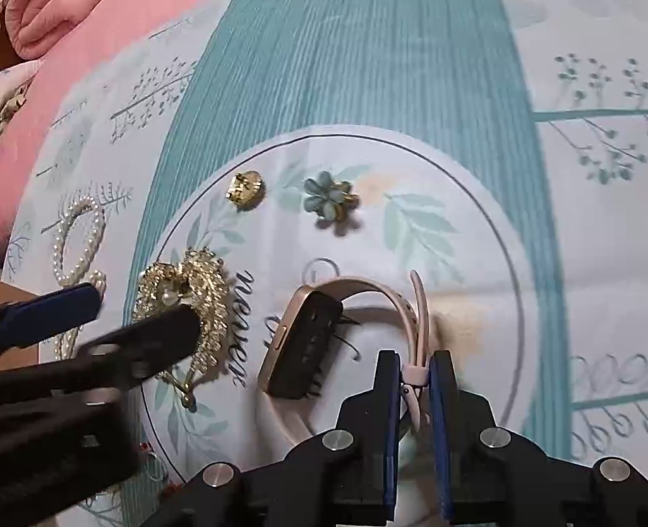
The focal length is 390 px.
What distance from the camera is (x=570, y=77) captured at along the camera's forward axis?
0.149 m

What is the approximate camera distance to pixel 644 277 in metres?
0.111

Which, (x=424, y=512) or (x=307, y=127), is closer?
(x=424, y=512)

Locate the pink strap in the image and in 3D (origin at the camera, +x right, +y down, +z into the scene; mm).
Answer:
(417, 334), at (33, 25, 132)

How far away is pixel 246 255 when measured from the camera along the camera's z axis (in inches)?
7.32

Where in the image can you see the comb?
(185,303)

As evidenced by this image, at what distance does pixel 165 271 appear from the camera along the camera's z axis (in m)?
0.200

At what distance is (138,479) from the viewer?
0.575ft

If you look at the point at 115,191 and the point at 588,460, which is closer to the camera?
the point at 588,460

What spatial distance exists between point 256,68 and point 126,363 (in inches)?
8.20

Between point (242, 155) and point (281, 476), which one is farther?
point (242, 155)

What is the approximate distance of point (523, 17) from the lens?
0.172 m

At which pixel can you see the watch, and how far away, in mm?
(305, 341), 144 mm

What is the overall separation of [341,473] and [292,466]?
1.0 cm

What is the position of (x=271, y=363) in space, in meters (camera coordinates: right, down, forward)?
(-0.020, 0.036, 0.140)

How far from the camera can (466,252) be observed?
0.474 feet

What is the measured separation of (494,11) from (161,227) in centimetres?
23.9

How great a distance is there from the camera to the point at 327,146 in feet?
0.619

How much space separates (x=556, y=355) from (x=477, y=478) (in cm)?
7.6

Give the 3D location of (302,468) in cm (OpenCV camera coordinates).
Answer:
(-0.6, 4.1, 7.1)
